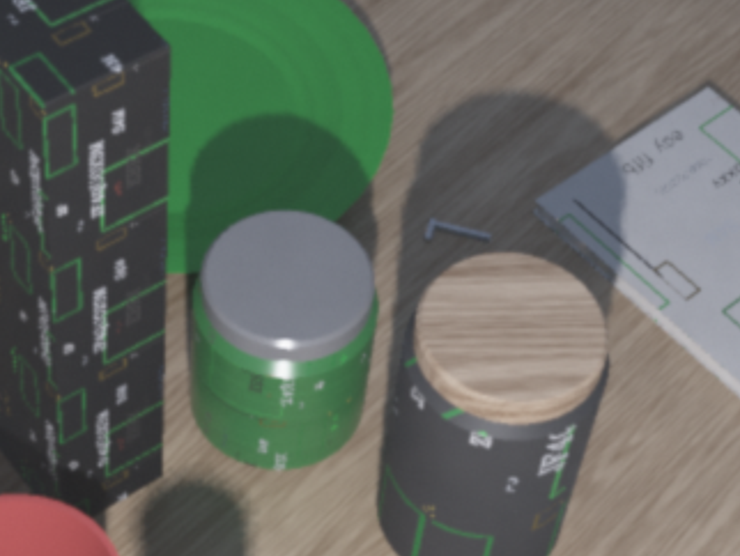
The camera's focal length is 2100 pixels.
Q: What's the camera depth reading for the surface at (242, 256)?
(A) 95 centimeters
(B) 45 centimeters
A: (A)
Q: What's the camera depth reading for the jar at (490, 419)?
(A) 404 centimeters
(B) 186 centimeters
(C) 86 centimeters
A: (C)
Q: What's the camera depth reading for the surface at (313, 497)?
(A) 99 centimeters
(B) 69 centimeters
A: (A)
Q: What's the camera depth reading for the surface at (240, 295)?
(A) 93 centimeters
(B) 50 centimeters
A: (A)
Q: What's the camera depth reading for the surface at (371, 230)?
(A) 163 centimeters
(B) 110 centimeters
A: (B)
